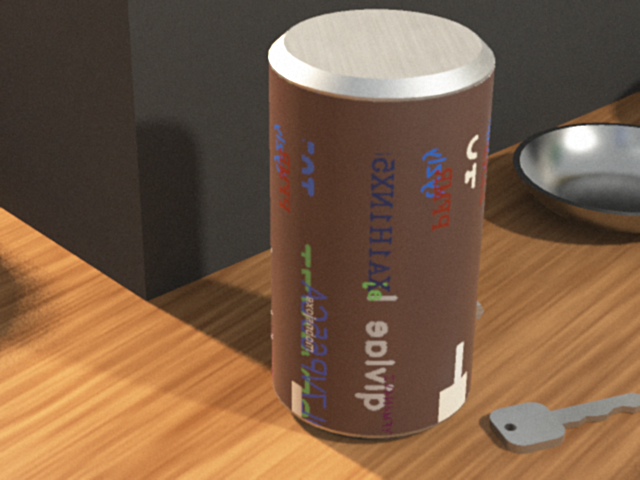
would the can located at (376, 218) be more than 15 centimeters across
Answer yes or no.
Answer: no
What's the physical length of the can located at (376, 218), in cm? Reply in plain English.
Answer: 13.3 centimeters.
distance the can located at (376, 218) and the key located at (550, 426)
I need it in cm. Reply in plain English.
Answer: It comes to 9.7 centimeters.
